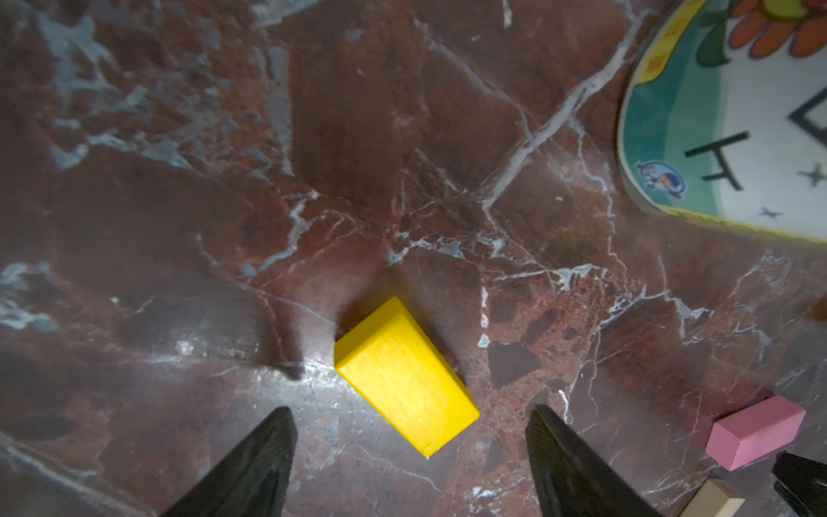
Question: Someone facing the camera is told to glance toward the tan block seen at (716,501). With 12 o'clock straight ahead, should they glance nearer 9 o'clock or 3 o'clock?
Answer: 9 o'clock

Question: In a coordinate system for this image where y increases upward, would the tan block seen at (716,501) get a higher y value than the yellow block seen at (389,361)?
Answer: no

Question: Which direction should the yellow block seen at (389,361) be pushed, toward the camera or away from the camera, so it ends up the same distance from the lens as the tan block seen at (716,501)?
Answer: away from the camera

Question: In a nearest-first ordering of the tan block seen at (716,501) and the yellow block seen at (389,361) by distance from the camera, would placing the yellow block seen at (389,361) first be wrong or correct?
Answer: correct

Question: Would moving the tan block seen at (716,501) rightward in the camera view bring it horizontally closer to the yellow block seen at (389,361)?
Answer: no

